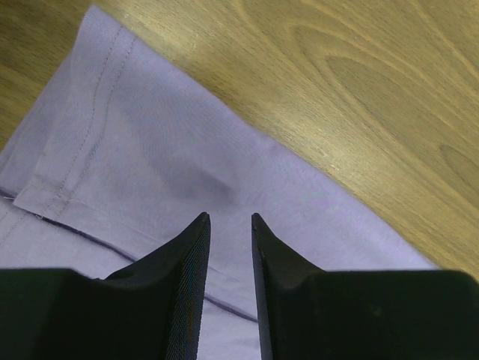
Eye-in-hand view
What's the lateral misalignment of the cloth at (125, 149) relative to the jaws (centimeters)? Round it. My estimate is 5 cm left.
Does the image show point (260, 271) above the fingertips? No.
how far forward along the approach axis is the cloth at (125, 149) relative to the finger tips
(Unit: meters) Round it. Estimated 0.03 m.
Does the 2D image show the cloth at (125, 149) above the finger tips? Yes.
